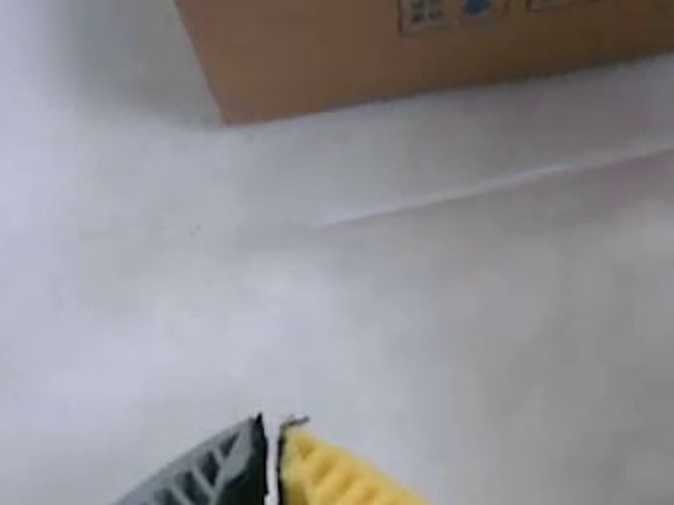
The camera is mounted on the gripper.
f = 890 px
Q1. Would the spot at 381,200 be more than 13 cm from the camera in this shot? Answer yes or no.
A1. yes

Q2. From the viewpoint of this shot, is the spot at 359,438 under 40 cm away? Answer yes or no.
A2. yes

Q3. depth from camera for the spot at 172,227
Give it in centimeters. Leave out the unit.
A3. 24

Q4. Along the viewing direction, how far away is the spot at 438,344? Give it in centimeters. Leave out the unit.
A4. 22

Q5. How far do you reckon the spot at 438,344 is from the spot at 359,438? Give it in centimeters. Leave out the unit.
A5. 3

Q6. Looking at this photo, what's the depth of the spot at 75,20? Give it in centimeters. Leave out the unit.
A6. 27

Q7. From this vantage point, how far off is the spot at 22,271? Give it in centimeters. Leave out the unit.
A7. 24

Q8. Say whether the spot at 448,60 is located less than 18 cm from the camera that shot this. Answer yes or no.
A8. no

